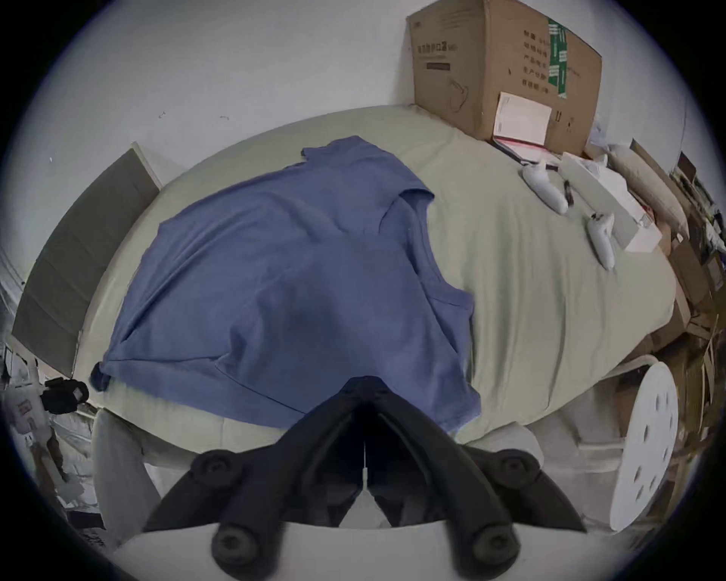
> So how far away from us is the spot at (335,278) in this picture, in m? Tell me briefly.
The spot at (335,278) appears at a camera distance of 0.221m.
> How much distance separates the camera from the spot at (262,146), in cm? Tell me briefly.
In this image, the depth of the spot at (262,146) is roughly 60.4cm.
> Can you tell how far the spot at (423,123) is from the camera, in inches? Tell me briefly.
Seen from the camera, the spot at (423,123) lies at a depth of 20.9in.
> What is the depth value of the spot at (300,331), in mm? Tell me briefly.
The spot at (300,331) appears at a camera distance of 197mm.
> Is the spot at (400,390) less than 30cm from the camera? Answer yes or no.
Yes.
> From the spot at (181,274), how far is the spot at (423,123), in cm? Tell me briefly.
As the crow flies, the spot at (181,274) to the spot at (423,123) is 75.4cm.
